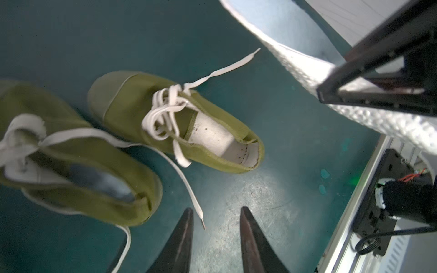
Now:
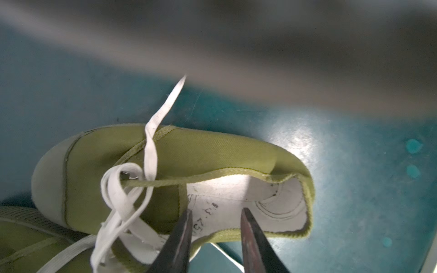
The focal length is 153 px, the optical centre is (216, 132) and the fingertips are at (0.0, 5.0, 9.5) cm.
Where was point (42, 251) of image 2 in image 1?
[80, 124]
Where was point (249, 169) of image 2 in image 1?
[233, 129]
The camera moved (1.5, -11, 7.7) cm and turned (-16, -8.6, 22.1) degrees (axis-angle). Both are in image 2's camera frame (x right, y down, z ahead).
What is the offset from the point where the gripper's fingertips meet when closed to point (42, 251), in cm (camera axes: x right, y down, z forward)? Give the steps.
In image 1: (80, 124)
Lens distortion: small
Without the rotation = (80, 124) rotated by (16, 8.6, -22.1) degrees = (114, 128)
Disparity in y = 128 - 251 = -123 px
Pixels from centre = 128 - 132 = -4 px
Depth = (focal length * move down - pixels from centre * move ahead) / disparity = (153 * (-11) - (-4) * 7.7) / (-123) = (-1683 - (-30.8)) / (-123) = -1652.2 / (-123) = 13.4 cm
Right of the camera: about -15.2 cm
Down from the camera: about 9.8 cm
From the fingertips = (right, down, depth) - fingertips = (-15.2, 9.8, 13.4) - (0.0, 5.0, 9.5) = (-15.2, 4.8, 3.9) cm
Would closing now pinch that exact spot? no
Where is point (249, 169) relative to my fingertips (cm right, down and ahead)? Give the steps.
In image 1: (233, 129)
Lens distortion: small
Without the rotation = (233, 129) rotated by (16, 8.6, -22.1) degrees = (247, 74)
Disparity in y = 74 - 169 = -95 px
Pixels from centre = 74 - 132 = -58 px
Depth = (focal length * move down - pixels from centre * move ahead) / disparity = (153 * (-11) - (-58) * 7.7) / (-95) = (-1683 - (-446.6)) / (-95) = -1236.4 / (-95) = 13.0 cm
Right of the camera: about 2.8 cm
Down from the camera: about 2.9 cm
From the fingertips = (right, down, depth) - fingertips = (2.8, 2.9, 13.0) - (0.0, 5.0, 9.5) = (2.8, -2.1, 3.5) cm
Would closing now pinch that exact spot? no
